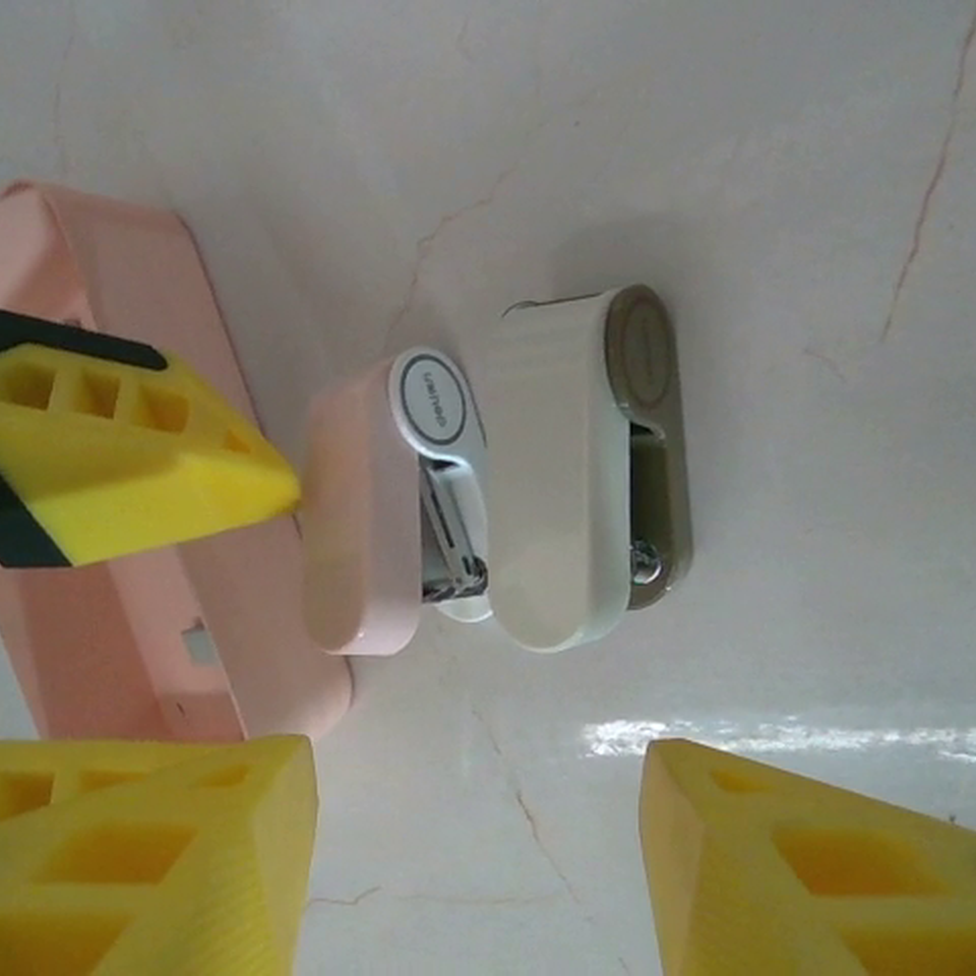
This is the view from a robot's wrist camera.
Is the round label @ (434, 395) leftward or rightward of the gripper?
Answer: Left, as far as I can tell.
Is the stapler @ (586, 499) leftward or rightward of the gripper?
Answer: Right, as far as I can tell.
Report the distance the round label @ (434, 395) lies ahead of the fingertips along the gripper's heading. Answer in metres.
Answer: Close to 0.104m.
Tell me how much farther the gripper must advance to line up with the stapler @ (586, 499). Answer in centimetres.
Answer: 5.2cm more.
